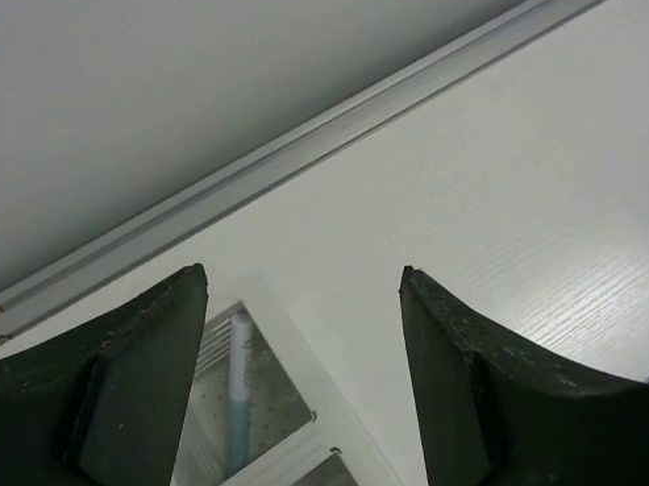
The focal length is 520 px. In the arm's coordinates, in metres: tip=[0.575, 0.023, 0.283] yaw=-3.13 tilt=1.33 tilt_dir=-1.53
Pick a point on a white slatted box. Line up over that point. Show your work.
White slatted box: at (296, 358)
Where the gripper would land: (359, 394)
Offset right in the picture ≈ -0.025 m
Offset up in the picture ≈ 0.002 m
Picture right, in the arm's axes = (cos(yaw), sin(yaw)) = (cos(-3.13), sin(-3.13)) = (-1.000, -0.012)
Picture up, in the arm's axes = (-sin(yaw), cos(yaw)) = (0.012, -1.000)
Move = offset right · picture right + offset up · picture up = -0.025 · (-1.000, -0.012) + 0.002 · (0.012, -1.000) = (0.025, -0.002) m
Goal = tip + move = (0.575, 0.023) + (0.025, -0.002) = (0.600, 0.021) m
Distance to move = √(0.025² + (-0.002)²) = 0.025 m
Lined up to begin with (within 0.02 m)? 0.025 ≥ 0.02, so no
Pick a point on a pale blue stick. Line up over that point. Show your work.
Pale blue stick: at (240, 391)
Where the gripper would land: (359, 394)
Offset right in the picture ≈ -0.066 m
Offset up in the picture ≈ -0.008 m
Picture right, in the arm's axes = (cos(yaw), sin(yaw)) = (cos(-3.13), sin(-3.13)) = (-1.000, -0.012)
Picture up, in the arm's axes = (-sin(yaw), cos(yaw)) = (0.012, -1.000)
Move = offset right · picture right + offset up · picture up = -0.066 · (-1.000, -0.012) + (-0.008) · (0.012, -1.000) = (0.066, 0.009) m
Goal = tip + move = (0.575, 0.023) + (0.066, 0.009) = (0.641, 0.032) m
Distance to move = √(0.066² + 0.009²) = 0.067 m
Lined up to begin with (within 0.02 m)? 0.067 ≥ 0.02, so no
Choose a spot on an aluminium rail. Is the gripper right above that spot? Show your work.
Aluminium rail: at (335, 128)
Where the gripper would land: (359, 394)
Offset right in the picture ≈ -0.014 m
Offset up in the picture ≈ 0.241 m
Picture right, in the arm's axes = (cos(yaw), sin(yaw)) = (cos(-3.13), sin(-3.13)) = (-1.000, -0.012)
Picture up, in the arm's axes = (-sin(yaw), cos(yaw)) = (0.012, -1.000)
Move = offset right · picture right + offset up · picture up = -0.014 · (-1.000, -0.012) + 0.241 · (0.012, -1.000) = (0.017, -0.241) m
Goal = tip + move = (0.575, 0.023) + (0.017, -0.241) = (0.592, -0.218) m
Distance to move = √(0.017² + (-0.241)²) = 0.242 m
Lined up (within 0.02 m)? 0.242 ≥ 0.02, so no
